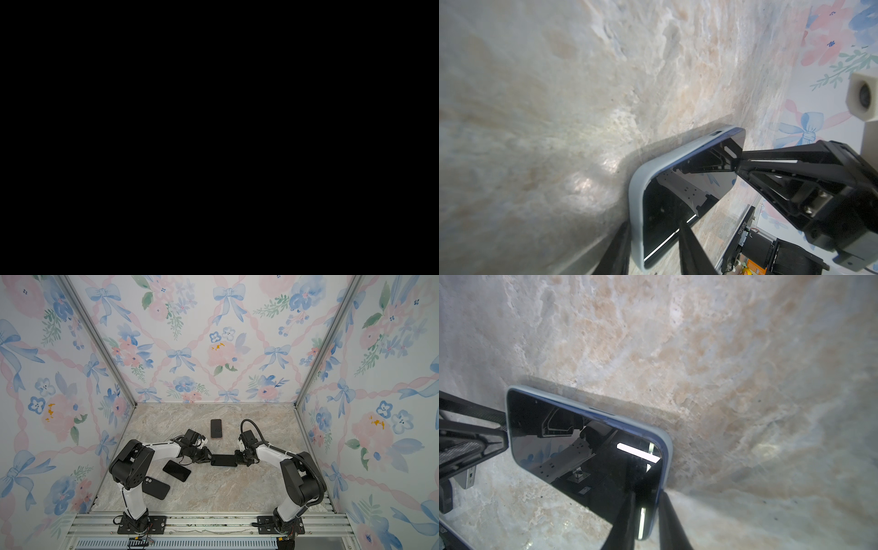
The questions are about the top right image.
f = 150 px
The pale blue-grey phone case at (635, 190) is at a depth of 3.3 inches.
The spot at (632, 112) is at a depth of 3.1 inches.
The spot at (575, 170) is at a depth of 2.6 inches.
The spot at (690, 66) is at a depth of 4.1 inches.
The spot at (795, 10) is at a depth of 10.6 inches.
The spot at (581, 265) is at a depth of 3.1 inches.
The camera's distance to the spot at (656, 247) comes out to 4.1 inches.
